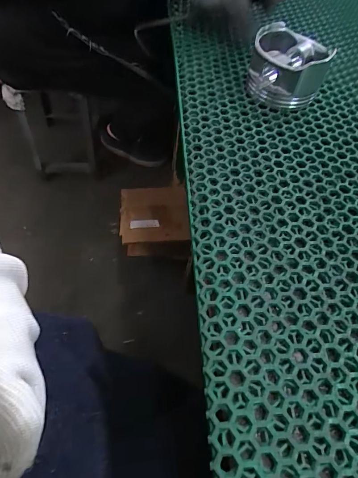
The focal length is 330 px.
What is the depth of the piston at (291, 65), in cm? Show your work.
Opposite edges: (302, 35), (265, 105)
Physical size ≈ 8.0 cm
Size in pixels = √((302 − 265)² + (105 − 35)²) = 79 px
Distance = focal length × physical size ÷ size in pixels = 330 × 8.0 ÷ 79 = 33.4 cm
